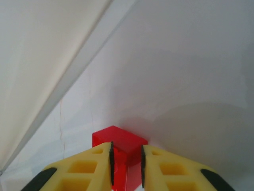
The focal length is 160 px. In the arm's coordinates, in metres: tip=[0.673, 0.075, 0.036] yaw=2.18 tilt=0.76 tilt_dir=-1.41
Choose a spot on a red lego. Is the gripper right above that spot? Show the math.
Red lego: at (119, 139)
Where the gripper would land: (128, 151)
Error right in the picture ≈ -0.011 m
Error up in the picture ≈ 0.004 m
Picture right, in the arm's axes = (cos(yaw), sin(yaw)) = (cos(2.18), sin(2.18)) = (-0.572, 0.820)
Picture up, in the arm's axes = (-sin(yaw), cos(yaw)) = (-0.820, -0.572)
Move = error right × picture right + error up × picture up = -0.011 × (-0.572, 0.820) + 0.004 × (-0.820, -0.572) = (0.003, -0.011) m
New position = tip + move = (0.673, 0.075) + (0.003, -0.011) = (0.676, 0.064) m
Distance to move = √(0.003² + (-0.011)²) = 0.011 m
Lined up (within 0.02 m)? 0.011 < 0.02, so yes
